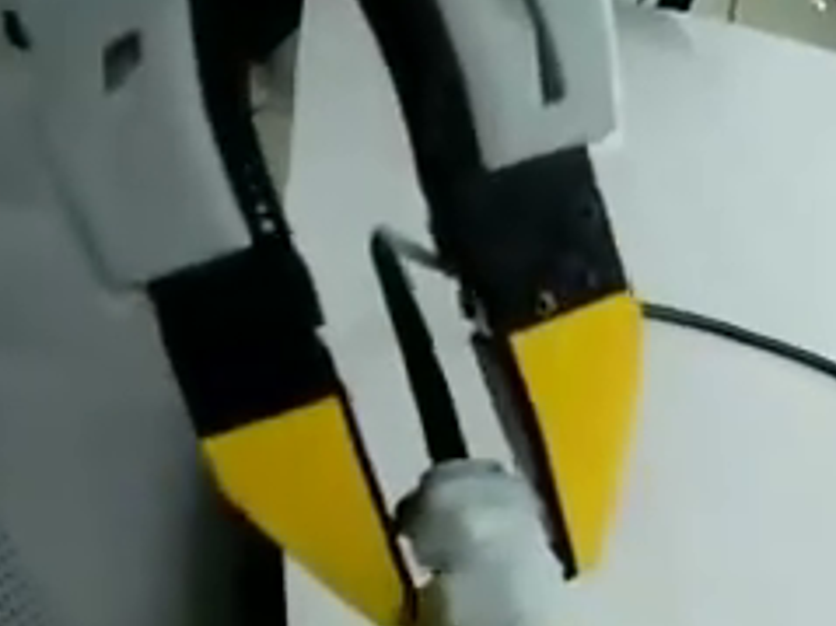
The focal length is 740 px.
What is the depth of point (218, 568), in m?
0.239
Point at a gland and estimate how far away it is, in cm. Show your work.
Location: (473, 543)
Endpoints: (424, 578), (551, 552)
Span in pixels = √((551 - 424)² + (578 - 552)²) = 130 px
True span ≈ 2.0 cm
Distance from the camera = focal length · true span / span in pixels = 740 · 2.0 / 130 = 11.4 cm
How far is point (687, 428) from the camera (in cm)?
30.9
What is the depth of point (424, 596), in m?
0.107
